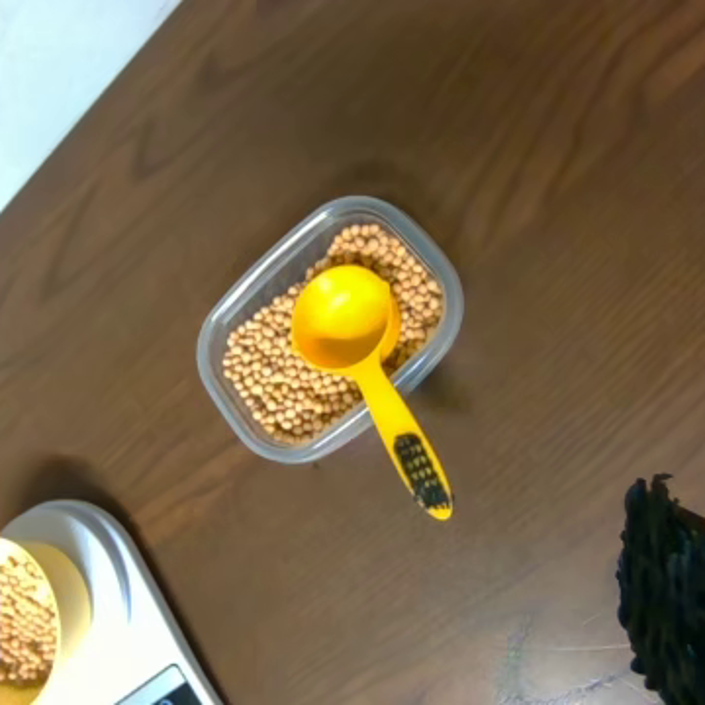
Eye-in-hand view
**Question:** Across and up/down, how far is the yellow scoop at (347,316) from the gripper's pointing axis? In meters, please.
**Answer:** You'd move 0.038 m right and 0.073 m down.

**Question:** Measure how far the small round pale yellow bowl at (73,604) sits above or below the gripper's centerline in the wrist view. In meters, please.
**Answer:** Estimate: 0.265 m down.

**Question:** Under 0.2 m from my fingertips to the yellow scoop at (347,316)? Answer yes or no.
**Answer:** no

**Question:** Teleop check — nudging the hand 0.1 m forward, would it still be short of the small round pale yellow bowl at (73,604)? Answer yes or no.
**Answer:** yes

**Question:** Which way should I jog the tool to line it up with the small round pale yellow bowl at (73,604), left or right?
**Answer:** The answer is left.

